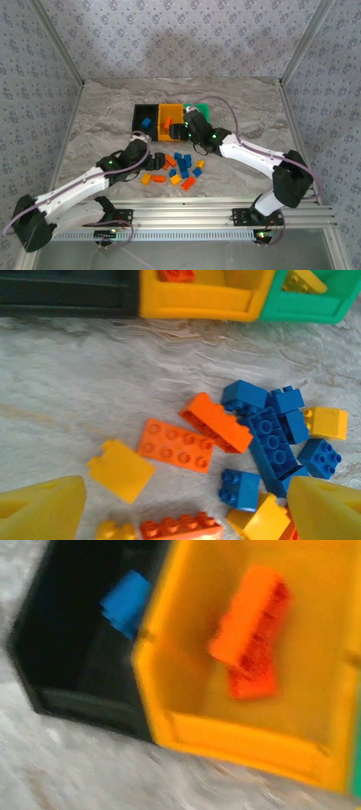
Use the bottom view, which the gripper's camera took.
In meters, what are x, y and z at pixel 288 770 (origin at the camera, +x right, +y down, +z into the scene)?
(0.059, 0.053, 0.213)

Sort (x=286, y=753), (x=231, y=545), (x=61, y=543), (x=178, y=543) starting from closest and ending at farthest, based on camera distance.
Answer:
1. (x=286, y=753)
2. (x=178, y=543)
3. (x=231, y=545)
4. (x=61, y=543)

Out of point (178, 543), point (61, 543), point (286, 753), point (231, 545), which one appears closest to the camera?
point (286, 753)

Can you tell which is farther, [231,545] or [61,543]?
[61,543]

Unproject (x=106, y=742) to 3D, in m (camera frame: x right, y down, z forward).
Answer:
(-0.059, 0.054, 0.318)

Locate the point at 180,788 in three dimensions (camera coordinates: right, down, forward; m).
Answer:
(0.000, 0.079, 0.276)

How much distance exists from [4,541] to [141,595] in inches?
10.79

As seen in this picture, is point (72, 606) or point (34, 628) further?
point (72, 606)

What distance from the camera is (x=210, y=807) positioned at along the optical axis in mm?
262

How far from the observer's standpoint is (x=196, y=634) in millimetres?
262

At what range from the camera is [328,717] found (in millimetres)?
242

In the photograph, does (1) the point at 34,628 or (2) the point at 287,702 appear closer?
(2) the point at 287,702

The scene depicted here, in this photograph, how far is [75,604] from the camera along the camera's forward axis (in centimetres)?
33.2

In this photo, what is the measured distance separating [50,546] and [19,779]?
0.197 metres

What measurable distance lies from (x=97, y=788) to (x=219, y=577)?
184mm

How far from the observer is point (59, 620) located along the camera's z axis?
0.321 meters

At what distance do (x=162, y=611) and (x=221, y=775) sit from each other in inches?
4.59

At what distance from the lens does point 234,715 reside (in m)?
0.271

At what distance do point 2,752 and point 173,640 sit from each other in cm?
22.2

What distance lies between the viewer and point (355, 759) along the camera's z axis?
0.599ft

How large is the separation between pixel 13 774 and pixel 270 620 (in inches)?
10.13

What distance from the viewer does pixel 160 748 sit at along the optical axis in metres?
0.294

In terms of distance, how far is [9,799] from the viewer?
13.56 inches
